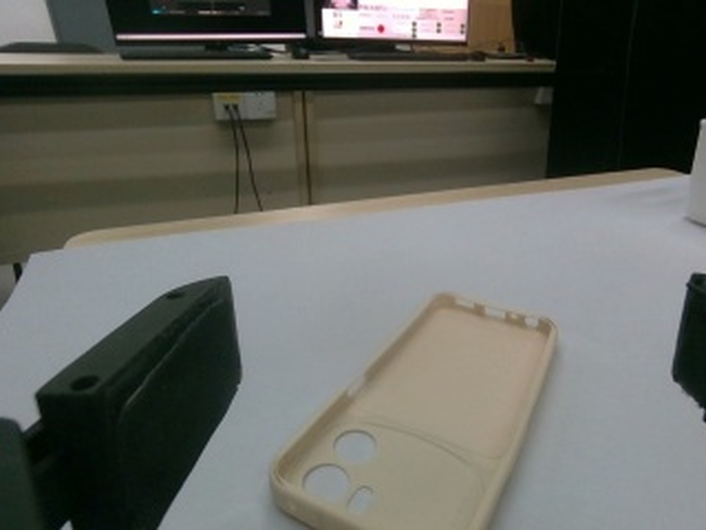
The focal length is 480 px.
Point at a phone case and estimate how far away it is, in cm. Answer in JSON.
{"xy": [400, 462], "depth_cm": 20.3}
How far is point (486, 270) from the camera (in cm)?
36.6
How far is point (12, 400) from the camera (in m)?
0.229
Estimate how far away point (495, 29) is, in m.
1.856
